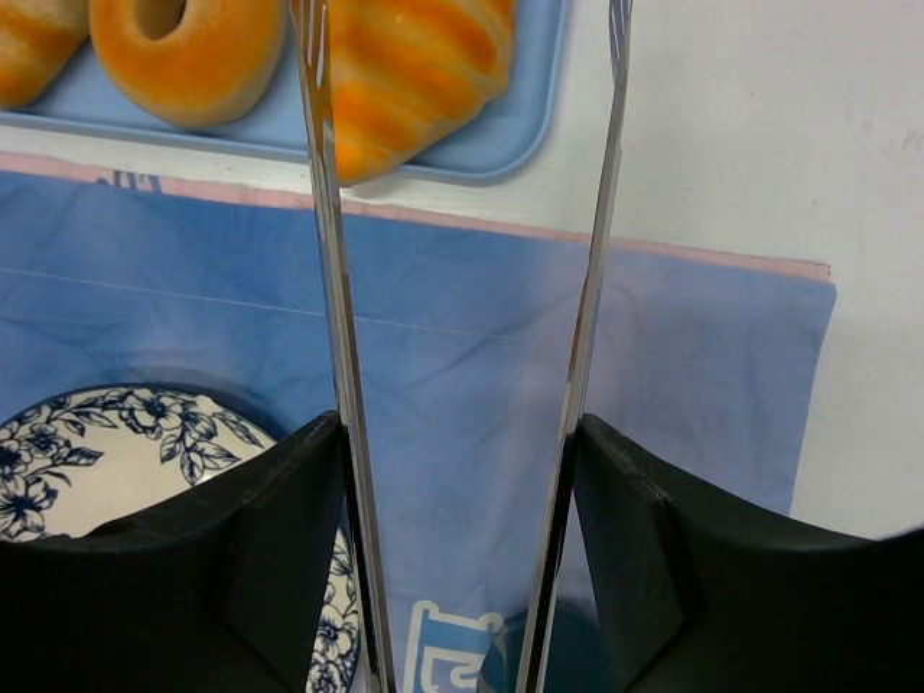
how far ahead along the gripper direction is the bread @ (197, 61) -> 16.1 centimeters
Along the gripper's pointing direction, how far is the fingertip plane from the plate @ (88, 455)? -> 5.8 centimeters
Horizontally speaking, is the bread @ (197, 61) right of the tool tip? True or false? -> false
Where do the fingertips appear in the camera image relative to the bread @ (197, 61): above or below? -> below
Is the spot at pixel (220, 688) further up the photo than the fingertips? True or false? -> false
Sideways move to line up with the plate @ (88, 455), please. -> left by 18.2 centimeters
